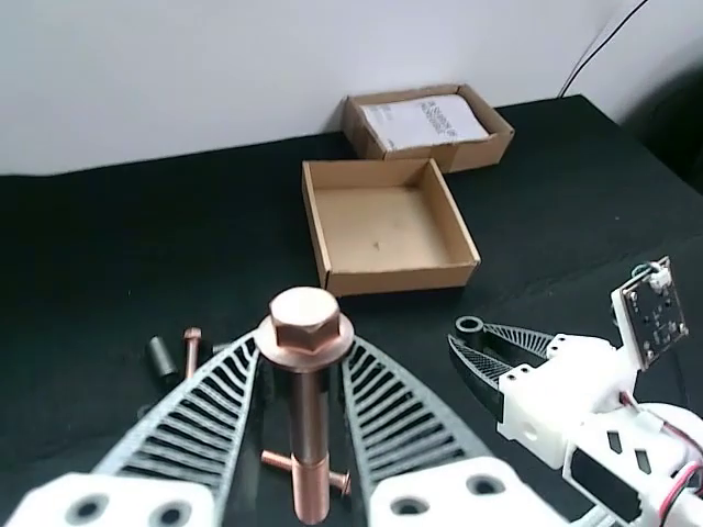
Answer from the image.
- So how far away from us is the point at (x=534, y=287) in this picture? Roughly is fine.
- about 0.54 meters
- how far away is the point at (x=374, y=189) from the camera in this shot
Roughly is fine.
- about 0.59 meters
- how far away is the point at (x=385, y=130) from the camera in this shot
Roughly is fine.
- about 0.60 meters
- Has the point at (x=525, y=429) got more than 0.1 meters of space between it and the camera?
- yes
